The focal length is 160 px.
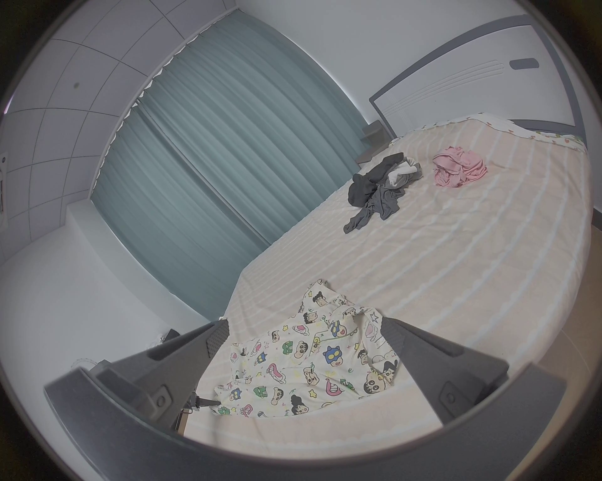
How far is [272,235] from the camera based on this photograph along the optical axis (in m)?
1.81

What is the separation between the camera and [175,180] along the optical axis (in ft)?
4.82

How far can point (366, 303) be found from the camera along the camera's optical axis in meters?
0.39

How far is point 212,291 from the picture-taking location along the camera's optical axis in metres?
2.10

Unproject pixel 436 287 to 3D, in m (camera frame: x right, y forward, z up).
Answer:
(0.293, 0.278, -0.100)

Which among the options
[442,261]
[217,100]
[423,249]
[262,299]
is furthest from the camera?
[217,100]

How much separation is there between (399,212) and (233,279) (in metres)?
2.04

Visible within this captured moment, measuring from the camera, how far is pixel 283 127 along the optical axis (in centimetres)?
139.0

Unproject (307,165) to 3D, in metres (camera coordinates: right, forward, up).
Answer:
(0.070, 1.558, 0.766)

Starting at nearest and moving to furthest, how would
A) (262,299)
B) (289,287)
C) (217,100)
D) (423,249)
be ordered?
1. (423,249)
2. (289,287)
3. (262,299)
4. (217,100)

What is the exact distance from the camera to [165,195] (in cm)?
151.2

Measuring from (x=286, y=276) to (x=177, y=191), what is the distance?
5.442 ft

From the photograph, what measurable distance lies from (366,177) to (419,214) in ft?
1.03

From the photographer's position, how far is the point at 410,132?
802mm

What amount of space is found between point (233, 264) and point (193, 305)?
1096mm

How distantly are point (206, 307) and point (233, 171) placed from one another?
2.05 meters

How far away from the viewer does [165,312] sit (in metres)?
1.72

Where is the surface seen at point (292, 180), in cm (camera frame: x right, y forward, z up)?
(-8.3, 160.6, 61.3)

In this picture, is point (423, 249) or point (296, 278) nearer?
point (423, 249)

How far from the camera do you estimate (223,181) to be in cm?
154.1

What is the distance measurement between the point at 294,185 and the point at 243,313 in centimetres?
128.3

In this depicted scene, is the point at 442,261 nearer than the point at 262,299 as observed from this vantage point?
Yes

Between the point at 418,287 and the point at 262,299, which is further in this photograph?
the point at 262,299
